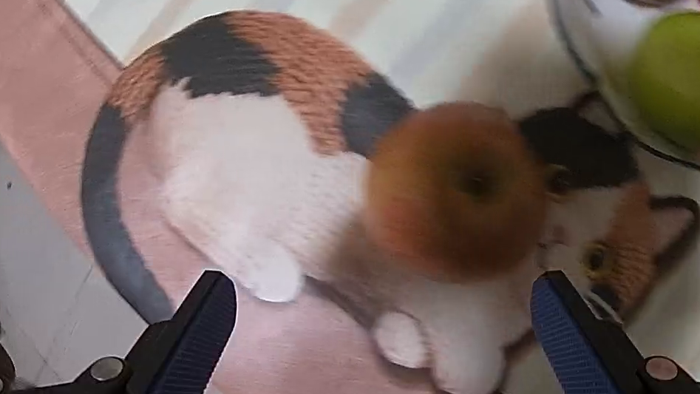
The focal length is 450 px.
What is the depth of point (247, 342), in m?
0.182
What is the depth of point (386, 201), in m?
0.131
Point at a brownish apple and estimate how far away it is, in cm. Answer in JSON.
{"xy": [457, 182], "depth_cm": 12.5}
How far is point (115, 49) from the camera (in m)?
0.204
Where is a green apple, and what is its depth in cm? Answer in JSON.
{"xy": [695, 75], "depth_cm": 12.6}
